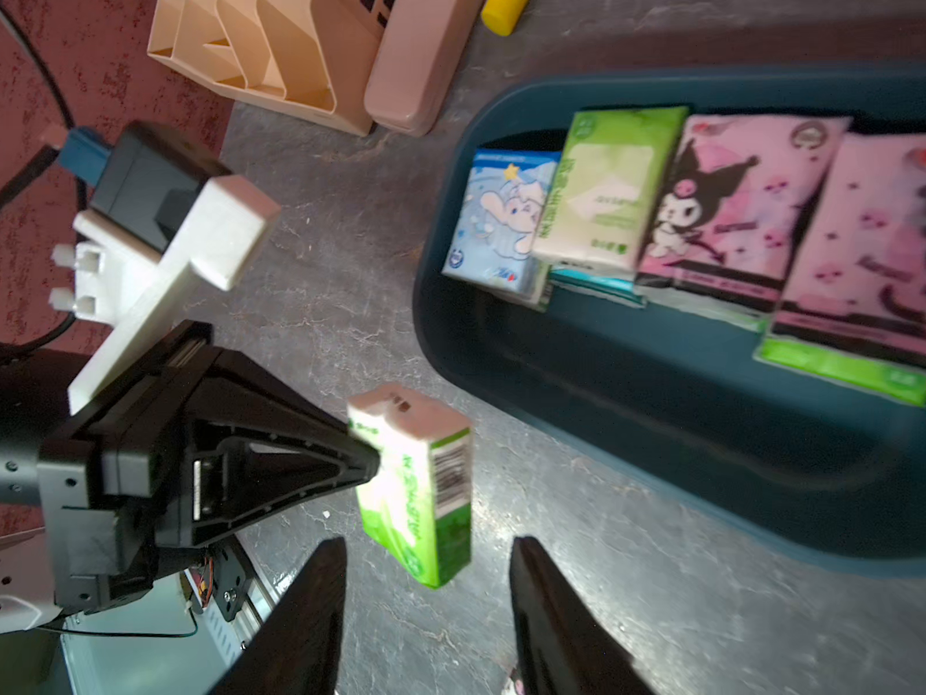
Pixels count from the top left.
Would a person facing the camera need to reach to their right to get the dark teal storage box at (848, 476)?
No.

Would you need to subtract from the dark teal storage box at (848, 476)'s x-coordinate to reach the centre's x?
Yes.

